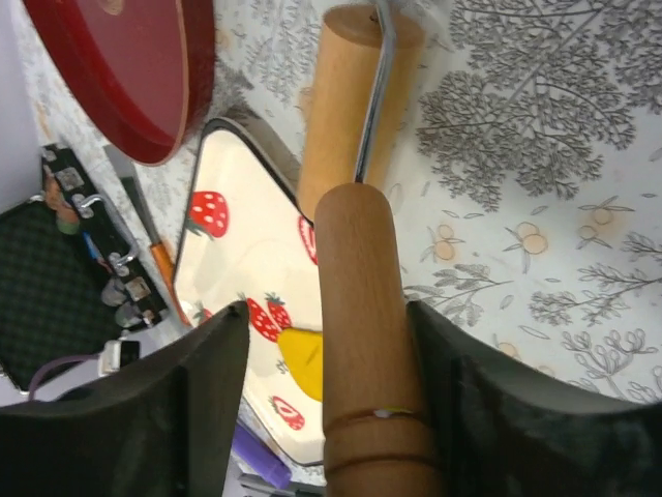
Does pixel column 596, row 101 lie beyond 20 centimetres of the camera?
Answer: No
